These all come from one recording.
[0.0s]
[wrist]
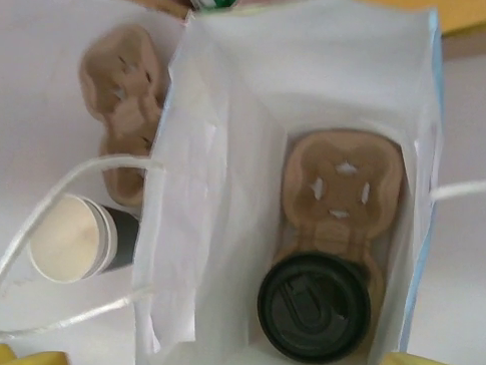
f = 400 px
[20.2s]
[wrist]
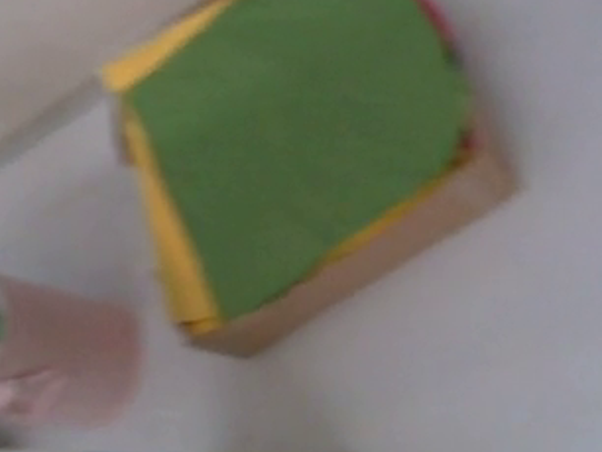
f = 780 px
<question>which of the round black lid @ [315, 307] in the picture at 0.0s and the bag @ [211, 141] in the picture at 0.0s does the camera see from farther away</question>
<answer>the round black lid</answer>
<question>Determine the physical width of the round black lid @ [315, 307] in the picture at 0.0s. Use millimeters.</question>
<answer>That'd be about 87 mm.</answer>
